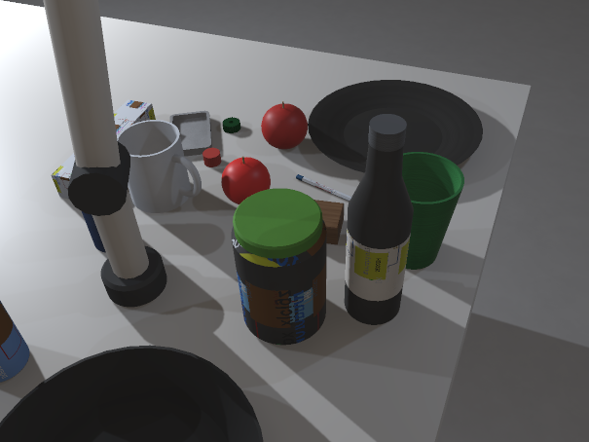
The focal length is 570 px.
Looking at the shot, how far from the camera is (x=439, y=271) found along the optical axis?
2.160 feet

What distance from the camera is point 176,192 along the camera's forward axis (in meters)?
0.739

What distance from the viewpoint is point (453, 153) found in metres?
0.795

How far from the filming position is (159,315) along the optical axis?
625 millimetres

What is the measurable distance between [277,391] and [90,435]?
0.581 feet

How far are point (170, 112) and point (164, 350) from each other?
491mm

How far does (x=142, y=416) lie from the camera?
53.5 centimetres

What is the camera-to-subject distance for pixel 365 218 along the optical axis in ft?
1.683

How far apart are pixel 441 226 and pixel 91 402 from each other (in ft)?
1.285

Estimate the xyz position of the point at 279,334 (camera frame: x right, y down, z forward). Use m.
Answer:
(-0.015, 0.113, 0.573)

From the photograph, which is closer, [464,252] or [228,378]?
[228,378]

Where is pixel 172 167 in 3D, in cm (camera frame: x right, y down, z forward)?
(-15.2, -6.6, 71.3)

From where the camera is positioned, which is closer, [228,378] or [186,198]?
[228,378]

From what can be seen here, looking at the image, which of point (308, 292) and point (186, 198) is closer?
point (308, 292)

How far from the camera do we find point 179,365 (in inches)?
21.24

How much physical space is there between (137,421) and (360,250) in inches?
10.28

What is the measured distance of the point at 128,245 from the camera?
590 mm
